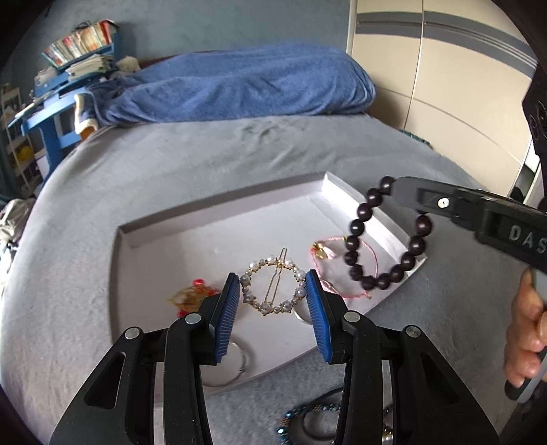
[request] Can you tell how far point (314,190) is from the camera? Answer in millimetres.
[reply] Approx. 303 millimetres
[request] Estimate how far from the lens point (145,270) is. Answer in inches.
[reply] Approx. 7.6 inches
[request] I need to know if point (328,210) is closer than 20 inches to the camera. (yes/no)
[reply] Yes
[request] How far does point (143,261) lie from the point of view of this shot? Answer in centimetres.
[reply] Approx. 20.2 centimetres
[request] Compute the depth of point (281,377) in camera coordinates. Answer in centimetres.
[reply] Approx. 13.0 centimetres
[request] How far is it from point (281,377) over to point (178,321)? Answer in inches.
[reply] Approx. 4.2 inches
